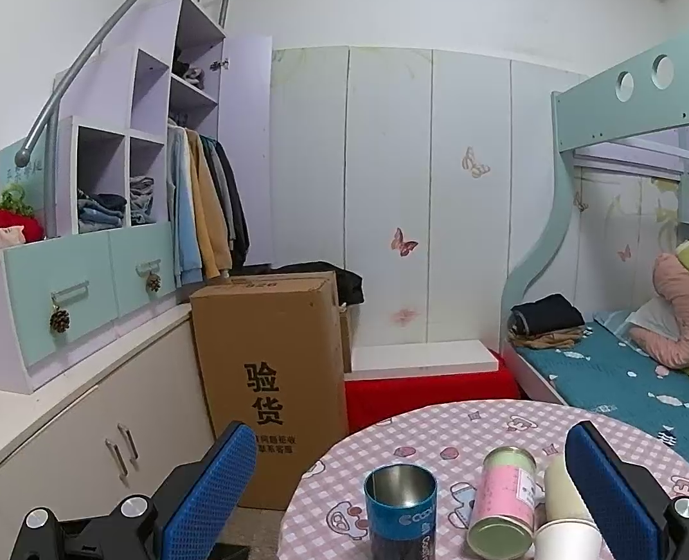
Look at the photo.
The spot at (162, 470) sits 0.9 m from the camera.
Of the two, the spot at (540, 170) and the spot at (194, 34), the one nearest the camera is the spot at (194, 34).
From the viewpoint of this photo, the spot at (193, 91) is 1.4 m away.
